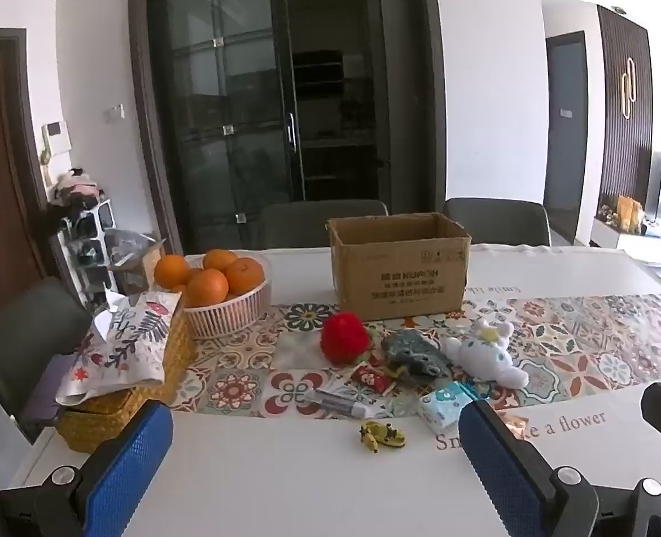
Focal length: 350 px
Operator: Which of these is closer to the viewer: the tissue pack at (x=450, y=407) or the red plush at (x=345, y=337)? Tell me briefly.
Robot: the tissue pack
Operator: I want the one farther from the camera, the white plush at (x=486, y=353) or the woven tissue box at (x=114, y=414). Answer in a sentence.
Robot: The farther one is the white plush.
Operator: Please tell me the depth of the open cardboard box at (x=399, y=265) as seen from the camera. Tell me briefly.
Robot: Depth: 570 millimeters.
